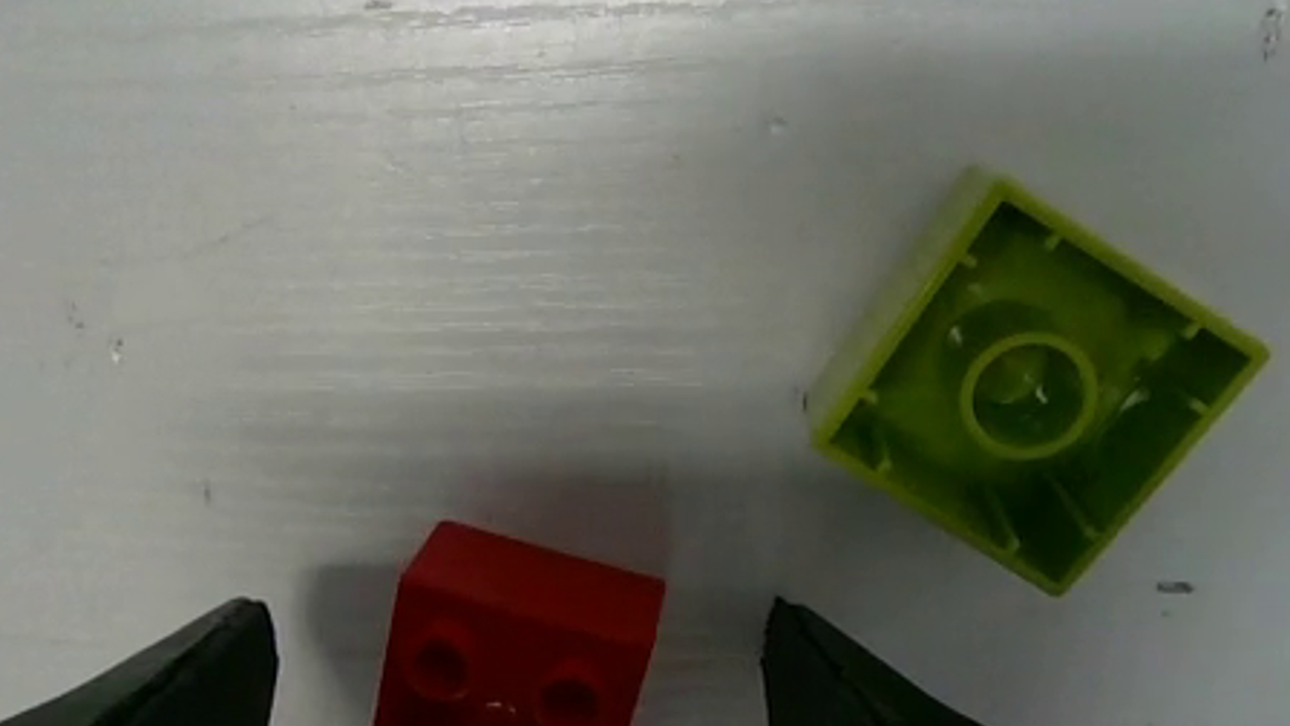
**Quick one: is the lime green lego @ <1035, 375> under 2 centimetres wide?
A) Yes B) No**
B

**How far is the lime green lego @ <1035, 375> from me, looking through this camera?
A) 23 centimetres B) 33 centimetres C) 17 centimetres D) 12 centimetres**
D

